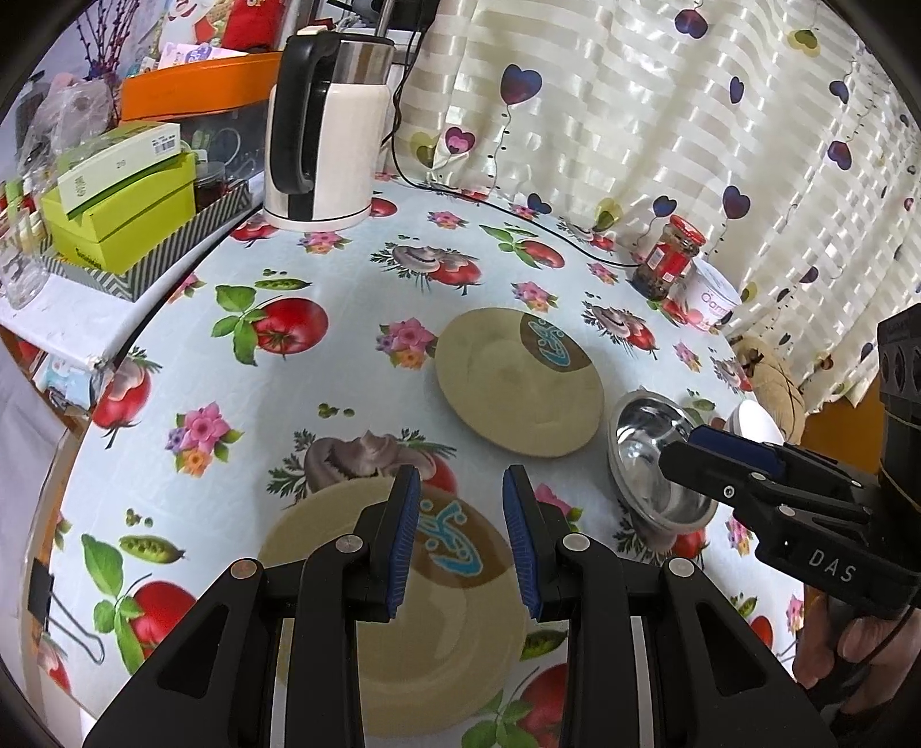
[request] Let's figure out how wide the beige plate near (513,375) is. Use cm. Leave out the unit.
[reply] 14.6
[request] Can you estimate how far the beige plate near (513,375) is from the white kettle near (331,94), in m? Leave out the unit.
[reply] 0.325
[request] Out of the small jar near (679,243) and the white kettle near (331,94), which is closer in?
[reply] white kettle
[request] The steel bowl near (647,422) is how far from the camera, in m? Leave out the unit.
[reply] 0.280
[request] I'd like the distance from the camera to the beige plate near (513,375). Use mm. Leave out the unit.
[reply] 295
